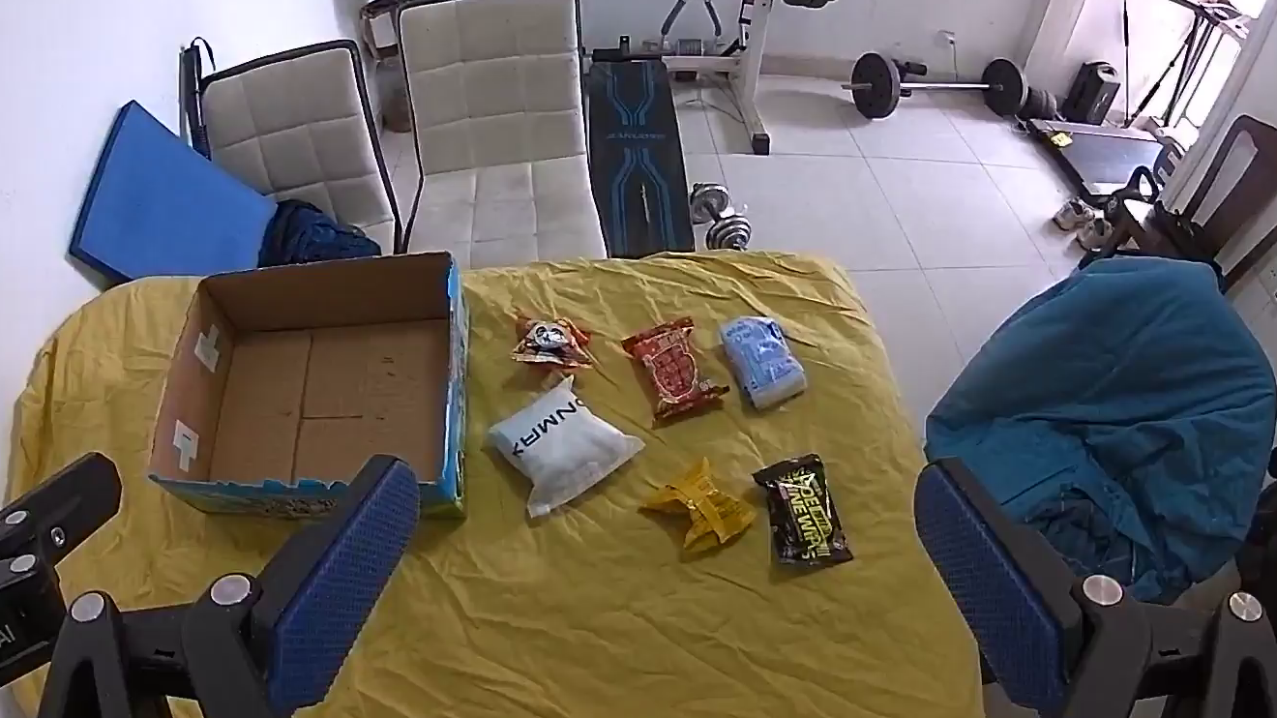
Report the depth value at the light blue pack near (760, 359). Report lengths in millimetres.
620 millimetres
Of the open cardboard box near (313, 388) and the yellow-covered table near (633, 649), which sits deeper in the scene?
the open cardboard box
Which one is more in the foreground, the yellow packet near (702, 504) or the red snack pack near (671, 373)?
the yellow packet
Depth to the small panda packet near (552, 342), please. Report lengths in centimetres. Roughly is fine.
61 centimetres
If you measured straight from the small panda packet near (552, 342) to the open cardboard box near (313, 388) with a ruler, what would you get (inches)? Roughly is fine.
11 inches
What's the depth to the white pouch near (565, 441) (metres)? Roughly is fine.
0.55 metres
